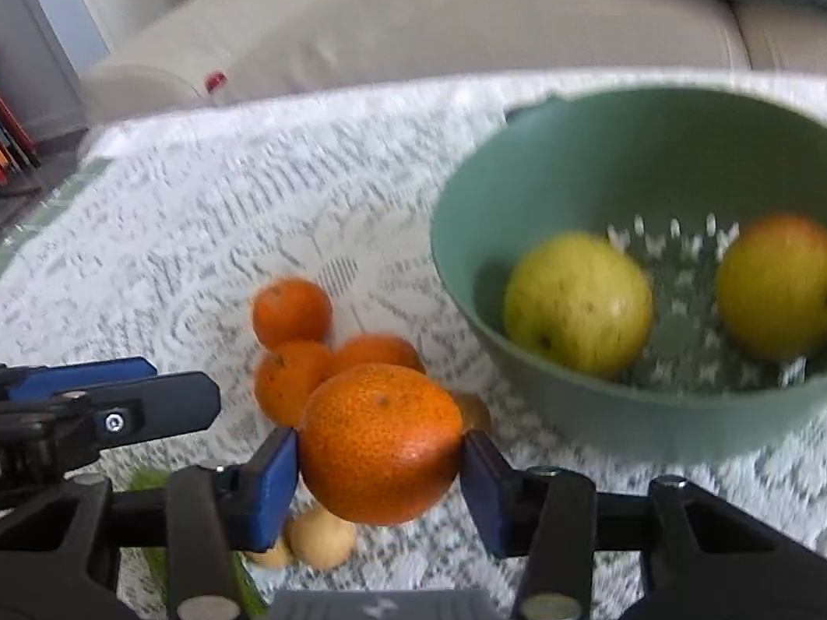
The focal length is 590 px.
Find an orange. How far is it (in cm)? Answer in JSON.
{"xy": [379, 435], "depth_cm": 12.8}
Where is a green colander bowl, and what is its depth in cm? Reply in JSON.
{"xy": [677, 164], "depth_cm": 26.8}
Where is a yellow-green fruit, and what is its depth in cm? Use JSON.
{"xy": [578, 304], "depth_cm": 20.9}
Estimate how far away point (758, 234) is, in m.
0.202
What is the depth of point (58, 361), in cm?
39.4
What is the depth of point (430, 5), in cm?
70.8
